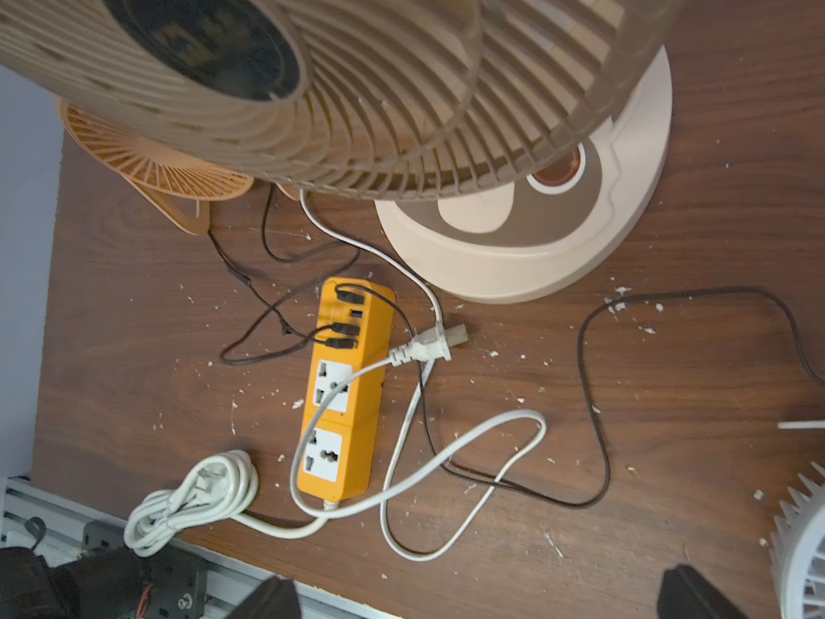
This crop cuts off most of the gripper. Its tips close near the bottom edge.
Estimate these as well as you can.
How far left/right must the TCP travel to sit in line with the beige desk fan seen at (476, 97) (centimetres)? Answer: right: 0.4 centimetres
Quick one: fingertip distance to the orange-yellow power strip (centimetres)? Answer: about 23.6 centimetres
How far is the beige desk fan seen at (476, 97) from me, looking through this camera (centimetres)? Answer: about 11.5 centimetres
